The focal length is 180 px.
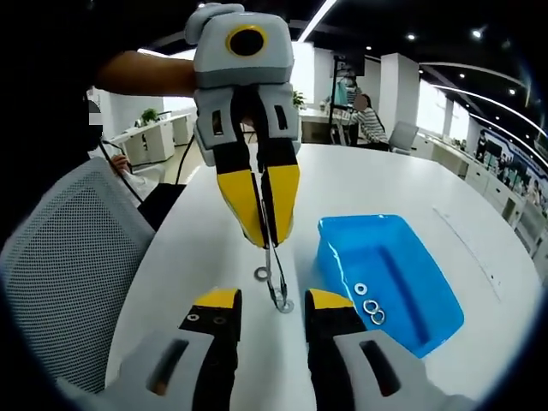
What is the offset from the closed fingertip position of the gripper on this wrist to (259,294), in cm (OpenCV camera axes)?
(-2.1, 2.6, 4.7)

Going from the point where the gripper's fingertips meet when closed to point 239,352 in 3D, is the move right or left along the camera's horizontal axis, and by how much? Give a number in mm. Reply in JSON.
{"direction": "left", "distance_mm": 35}

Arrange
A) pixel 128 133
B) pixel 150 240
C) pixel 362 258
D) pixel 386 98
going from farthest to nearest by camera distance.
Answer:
1. pixel 386 98
2. pixel 128 133
3. pixel 150 240
4. pixel 362 258

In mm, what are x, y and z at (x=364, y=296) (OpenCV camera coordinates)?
(96, 94, 162)

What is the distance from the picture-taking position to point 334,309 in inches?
3.15

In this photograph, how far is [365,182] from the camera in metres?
0.398

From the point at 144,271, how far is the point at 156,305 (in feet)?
0.192

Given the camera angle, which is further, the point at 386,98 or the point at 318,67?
the point at 318,67

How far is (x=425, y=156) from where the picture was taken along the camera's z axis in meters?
2.071

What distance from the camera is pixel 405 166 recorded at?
54.9cm

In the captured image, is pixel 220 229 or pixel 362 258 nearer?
pixel 362 258

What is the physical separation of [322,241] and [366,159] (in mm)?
501

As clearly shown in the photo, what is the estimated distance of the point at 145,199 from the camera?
26.31 inches

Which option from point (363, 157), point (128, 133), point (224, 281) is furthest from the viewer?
point (128, 133)

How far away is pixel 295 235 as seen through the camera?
250 millimetres

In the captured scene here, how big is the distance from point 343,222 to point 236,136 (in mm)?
147

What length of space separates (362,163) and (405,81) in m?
4.102

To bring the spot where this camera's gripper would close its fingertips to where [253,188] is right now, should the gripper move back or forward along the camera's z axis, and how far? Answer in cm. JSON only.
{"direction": "back", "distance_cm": 2.2}

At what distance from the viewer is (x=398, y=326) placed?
124mm

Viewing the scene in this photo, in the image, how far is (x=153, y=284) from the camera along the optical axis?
16.5 cm

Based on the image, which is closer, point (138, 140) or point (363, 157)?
point (363, 157)

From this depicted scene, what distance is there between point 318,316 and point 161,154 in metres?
3.565

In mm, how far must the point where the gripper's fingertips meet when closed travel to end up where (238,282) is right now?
75

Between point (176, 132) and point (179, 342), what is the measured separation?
430.9 cm

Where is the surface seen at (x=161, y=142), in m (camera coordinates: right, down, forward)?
(-2.046, -1.198, 2.626)

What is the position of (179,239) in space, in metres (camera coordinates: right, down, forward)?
(-0.139, 0.044, 0.233)

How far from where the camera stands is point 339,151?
0.619m
